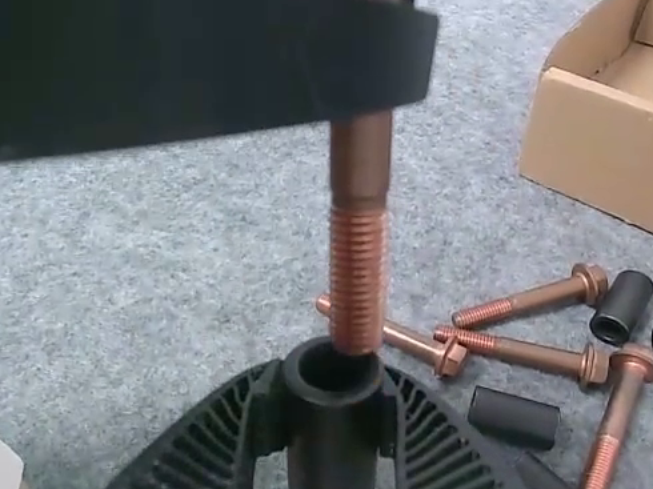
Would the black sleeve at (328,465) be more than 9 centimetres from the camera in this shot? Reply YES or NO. YES
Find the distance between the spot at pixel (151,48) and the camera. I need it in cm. 8.5 centimetres
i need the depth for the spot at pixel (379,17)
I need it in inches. 3.6 inches
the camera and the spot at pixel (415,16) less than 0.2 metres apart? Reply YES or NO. YES
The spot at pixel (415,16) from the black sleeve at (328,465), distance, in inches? 3.4 inches
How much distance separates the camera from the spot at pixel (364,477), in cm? 12.7 centimetres
